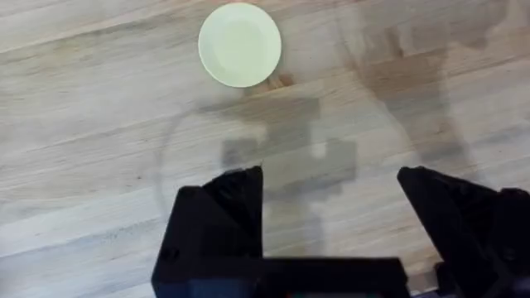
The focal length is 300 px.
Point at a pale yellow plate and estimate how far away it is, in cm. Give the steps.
Location: (240, 44)
Edges: (198, 46), (281, 46)
Span in pixels = 281 − 198 = 83 px
True span ≈ 11.7 cm
Distance = focal length × true span / span in pixels = 300 × 11.7 / 83 = 42.3 cm
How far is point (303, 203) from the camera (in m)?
0.45
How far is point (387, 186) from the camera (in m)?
0.45
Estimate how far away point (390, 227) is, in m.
0.46
